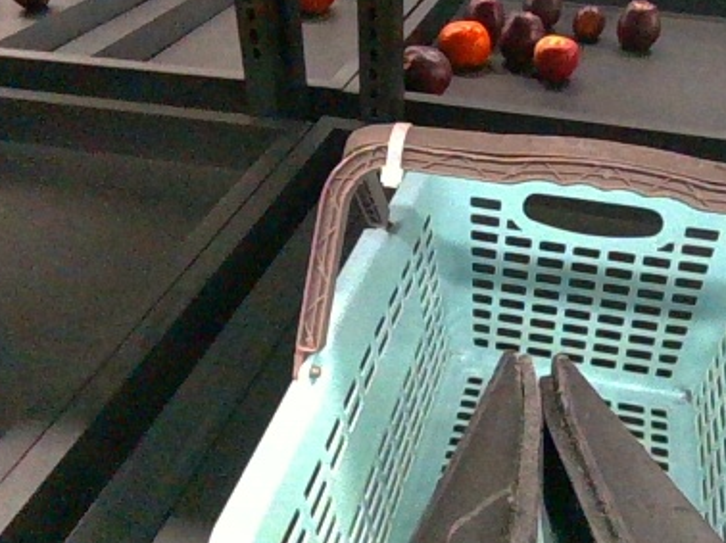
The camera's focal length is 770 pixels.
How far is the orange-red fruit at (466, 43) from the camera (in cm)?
125.9
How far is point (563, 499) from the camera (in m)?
0.081
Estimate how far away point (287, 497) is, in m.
0.359
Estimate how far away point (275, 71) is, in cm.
93.5
